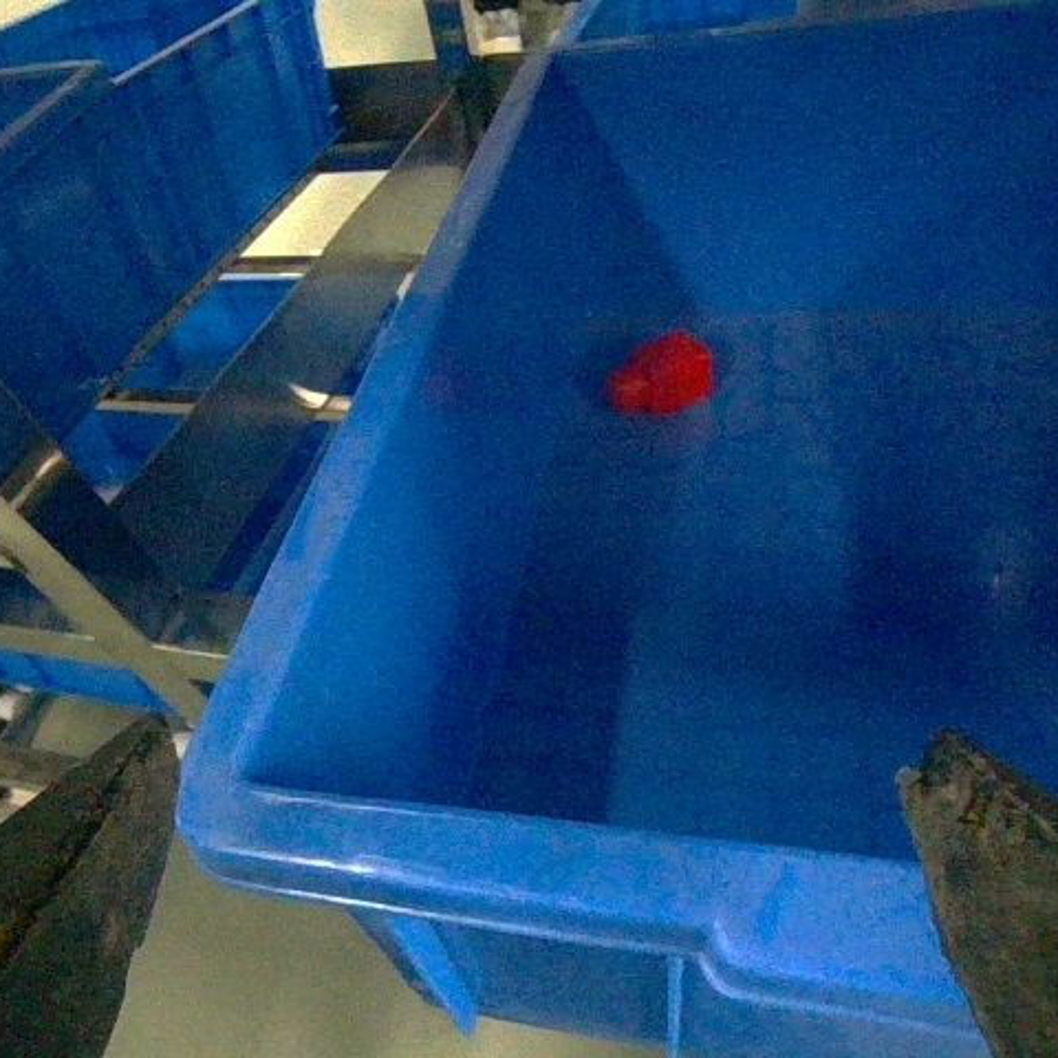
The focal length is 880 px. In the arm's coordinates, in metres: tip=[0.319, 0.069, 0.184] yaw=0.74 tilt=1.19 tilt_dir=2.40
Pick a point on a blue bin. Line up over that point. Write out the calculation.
Blue bin: pixel (583, 684)
Spot straight below the gripper: (596, 922)
Gap right in the image ≈ -0.011 m
Gap up in the image ≈ 0.154 m
Image right, in the arm's axes = (cos(yaw), sin(yaw)) = (cos(0.74), sin(0.74)) = (0.738, 0.674)
Image up, in the arm's axes = (-sin(yaw), cos(yaw)) = (-0.674, 0.738)
Move = gap right · image right + gap up · image up = -0.011 · (0.738, 0.674) + 0.154 · (-0.674, 0.738) = (-0.112, 0.106) m
Goal = tip + move = (0.319, 0.069) + (-0.112, 0.106) = (0.207, 0.175) m
Distance to move = √((-0.112)² + 0.106²) = 0.154 m
Lined up already (within 0.02 m)? 0.154 ≥ 0.02, so no
